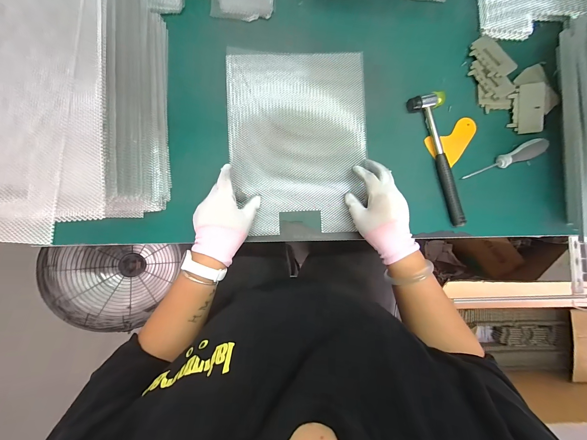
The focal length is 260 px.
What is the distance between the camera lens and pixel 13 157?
305 mm

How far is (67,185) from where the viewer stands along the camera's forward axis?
306 mm

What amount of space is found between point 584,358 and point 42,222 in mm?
1375

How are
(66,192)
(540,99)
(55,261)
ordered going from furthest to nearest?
(55,261) → (540,99) → (66,192)

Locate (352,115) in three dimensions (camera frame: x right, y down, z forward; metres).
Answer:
(0.107, -0.190, 0.470)

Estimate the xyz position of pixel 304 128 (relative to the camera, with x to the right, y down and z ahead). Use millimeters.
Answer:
(20, -169, 479)

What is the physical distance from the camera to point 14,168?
30.4 cm

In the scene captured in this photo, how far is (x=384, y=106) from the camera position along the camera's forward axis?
1.663 ft

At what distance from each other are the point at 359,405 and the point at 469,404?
0.323ft

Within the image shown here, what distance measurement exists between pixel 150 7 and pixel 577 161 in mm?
746

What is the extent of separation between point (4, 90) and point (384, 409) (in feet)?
1.760

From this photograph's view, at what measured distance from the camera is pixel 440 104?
1.514 ft

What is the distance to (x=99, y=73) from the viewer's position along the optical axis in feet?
1.034

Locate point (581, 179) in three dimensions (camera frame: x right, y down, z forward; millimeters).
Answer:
(454, -64, 406)

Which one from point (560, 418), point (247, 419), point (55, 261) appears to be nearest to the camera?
point (247, 419)

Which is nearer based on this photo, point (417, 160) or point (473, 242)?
point (417, 160)

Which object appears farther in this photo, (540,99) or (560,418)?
(560,418)

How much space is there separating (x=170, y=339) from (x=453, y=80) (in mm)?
645

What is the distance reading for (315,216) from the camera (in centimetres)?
46.8

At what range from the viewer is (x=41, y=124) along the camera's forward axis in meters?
0.312

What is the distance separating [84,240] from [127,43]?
0.374 m

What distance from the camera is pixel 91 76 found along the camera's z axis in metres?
0.314

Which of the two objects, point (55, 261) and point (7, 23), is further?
point (55, 261)
